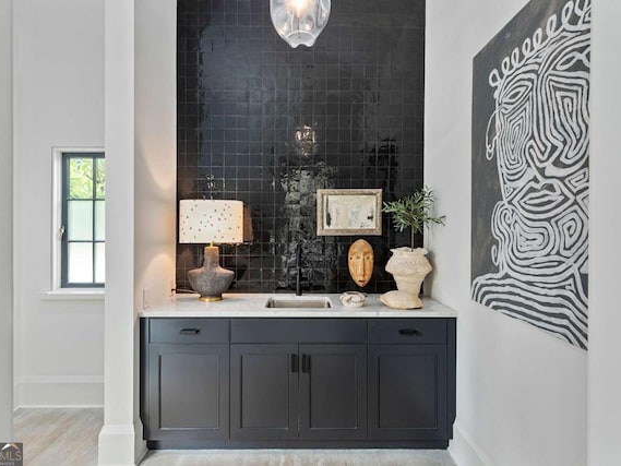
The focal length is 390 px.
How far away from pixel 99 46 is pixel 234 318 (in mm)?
2449

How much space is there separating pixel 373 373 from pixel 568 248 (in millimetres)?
1428

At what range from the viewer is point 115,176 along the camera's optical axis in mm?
2364

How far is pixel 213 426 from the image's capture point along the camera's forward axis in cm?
244

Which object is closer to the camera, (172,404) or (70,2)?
(172,404)

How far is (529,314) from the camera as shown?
1653 mm

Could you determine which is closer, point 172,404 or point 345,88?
point 172,404

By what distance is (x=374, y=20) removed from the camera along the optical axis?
312 cm

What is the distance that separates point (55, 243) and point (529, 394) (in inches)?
133

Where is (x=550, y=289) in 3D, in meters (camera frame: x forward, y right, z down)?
(1.53, 0.92, 0.22)

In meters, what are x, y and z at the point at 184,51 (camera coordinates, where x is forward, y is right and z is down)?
(3.06, -0.99, -1.42)

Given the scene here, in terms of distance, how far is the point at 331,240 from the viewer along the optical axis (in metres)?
3.15

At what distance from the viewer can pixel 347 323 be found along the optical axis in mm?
2482

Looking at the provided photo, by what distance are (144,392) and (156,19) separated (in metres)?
2.54

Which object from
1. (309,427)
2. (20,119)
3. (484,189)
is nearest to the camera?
(484,189)

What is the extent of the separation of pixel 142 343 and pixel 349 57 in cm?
258

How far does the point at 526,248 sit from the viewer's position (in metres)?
1.69

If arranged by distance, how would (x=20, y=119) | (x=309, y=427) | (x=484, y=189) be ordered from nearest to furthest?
(x=484, y=189) < (x=309, y=427) < (x=20, y=119)

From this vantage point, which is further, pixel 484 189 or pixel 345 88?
pixel 345 88

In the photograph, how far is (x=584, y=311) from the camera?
1.35m

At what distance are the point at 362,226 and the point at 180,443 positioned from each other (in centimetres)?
197

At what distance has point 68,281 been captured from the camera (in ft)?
10.6

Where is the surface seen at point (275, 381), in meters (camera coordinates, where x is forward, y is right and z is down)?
(2.46, -0.22, 0.93)
